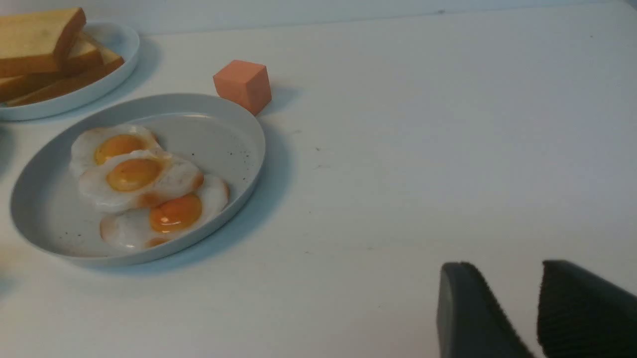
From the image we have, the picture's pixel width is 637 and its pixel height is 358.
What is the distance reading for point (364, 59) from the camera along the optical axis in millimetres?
470

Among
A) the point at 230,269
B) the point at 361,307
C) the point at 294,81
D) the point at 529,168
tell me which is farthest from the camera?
the point at 294,81

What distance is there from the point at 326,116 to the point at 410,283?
0.19 m

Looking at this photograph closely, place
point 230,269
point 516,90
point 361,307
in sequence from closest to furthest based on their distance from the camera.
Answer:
point 361,307
point 230,269
point 516,90

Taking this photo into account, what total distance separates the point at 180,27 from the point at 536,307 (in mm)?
496

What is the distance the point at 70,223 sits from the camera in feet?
1.07

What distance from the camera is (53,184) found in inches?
13.86

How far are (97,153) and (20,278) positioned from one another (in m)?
0.11

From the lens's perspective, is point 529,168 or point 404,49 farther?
point 404,49

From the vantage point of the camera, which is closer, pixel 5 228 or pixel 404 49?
pixel 5 228

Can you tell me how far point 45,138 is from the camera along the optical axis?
1.353 ft

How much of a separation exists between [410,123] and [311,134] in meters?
0.09

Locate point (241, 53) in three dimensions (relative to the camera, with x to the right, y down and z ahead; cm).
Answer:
(-9.6, -14.9, 50.4)

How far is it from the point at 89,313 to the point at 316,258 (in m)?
0.14

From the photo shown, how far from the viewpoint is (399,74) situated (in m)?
0.44

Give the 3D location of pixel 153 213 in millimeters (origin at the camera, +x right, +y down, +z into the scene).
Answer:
(-121, 18, 315)

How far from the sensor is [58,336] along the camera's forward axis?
0.26 m

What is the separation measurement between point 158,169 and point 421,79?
0.25 metres

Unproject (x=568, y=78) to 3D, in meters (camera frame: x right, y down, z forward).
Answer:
(0.216, -0.098, 0.408)

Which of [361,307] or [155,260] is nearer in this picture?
[361,307]

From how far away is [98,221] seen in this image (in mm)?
325

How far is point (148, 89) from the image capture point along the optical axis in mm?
463

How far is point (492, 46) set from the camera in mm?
463
